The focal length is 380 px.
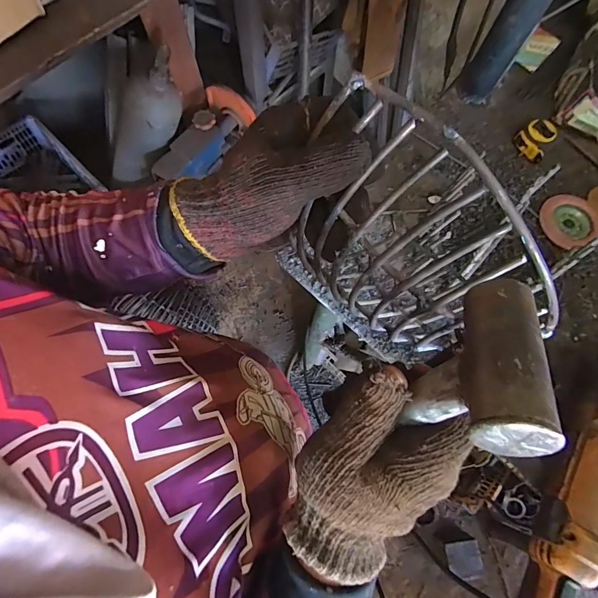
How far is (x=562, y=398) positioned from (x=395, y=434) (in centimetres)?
37.3

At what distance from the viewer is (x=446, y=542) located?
107.9 cm

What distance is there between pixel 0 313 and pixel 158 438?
0.117 m

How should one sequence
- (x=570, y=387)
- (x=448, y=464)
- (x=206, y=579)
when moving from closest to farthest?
(x=448, y=464) < (x=206, y=579) < (x=570, y=387)

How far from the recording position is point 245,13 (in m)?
0.987

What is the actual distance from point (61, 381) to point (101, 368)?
1.34 inches

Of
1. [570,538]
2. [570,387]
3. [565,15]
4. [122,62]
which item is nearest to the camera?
[570,538]

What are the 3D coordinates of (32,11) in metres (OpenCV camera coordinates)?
(-0.533, -0.573, 0.768)

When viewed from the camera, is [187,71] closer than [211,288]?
Yes

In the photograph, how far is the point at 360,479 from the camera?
7.63 inches

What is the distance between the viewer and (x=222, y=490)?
266 mm

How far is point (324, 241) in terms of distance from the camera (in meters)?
0.263

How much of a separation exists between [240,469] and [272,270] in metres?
1.195

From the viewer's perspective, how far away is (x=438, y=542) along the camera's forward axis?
1.089 meters

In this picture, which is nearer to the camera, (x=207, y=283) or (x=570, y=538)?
(x=570, y=538)

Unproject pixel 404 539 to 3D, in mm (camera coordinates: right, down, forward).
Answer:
(336, 769, 1174)

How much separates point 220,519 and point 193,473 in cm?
3.7

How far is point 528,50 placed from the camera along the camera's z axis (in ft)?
2.104

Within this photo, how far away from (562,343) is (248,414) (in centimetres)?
42.4

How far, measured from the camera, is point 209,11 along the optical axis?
4.382ft

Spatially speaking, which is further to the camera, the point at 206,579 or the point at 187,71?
the point at 187,71

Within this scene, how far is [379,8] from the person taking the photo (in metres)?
0.933

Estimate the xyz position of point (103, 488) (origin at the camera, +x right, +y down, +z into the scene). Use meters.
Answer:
(-0.104, 0.101, 0.196)
